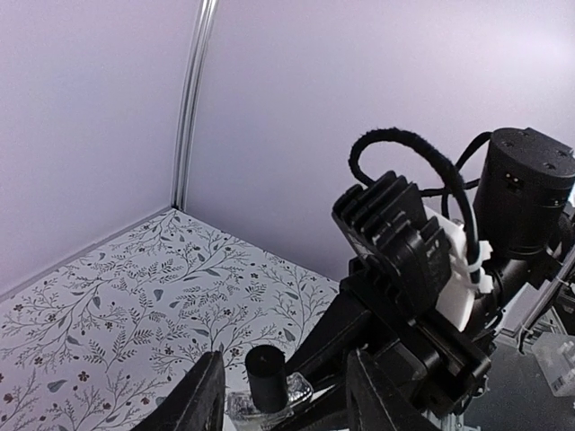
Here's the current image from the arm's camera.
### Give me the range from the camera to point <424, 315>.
13.5 centimeters

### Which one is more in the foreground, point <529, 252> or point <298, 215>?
point <529, 252>

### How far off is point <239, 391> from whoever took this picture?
38.9 centimeters

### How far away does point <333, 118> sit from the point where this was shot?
62.3 centimeters

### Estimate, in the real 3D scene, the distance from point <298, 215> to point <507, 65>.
57.7 centimeters

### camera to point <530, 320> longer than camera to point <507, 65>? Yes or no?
yes

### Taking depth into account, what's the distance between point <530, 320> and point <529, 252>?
68.8 centimeters

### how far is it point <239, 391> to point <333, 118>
54.2 centimeters

